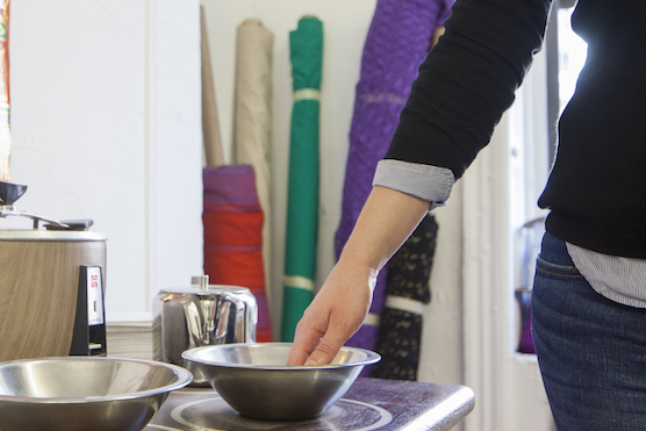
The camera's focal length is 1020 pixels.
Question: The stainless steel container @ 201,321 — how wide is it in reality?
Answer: 14.7cm

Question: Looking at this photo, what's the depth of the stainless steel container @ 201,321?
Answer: 139.3cm

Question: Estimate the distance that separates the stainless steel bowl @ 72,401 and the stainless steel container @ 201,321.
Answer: 42.6cm

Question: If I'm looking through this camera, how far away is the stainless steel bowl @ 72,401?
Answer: 98.8cm

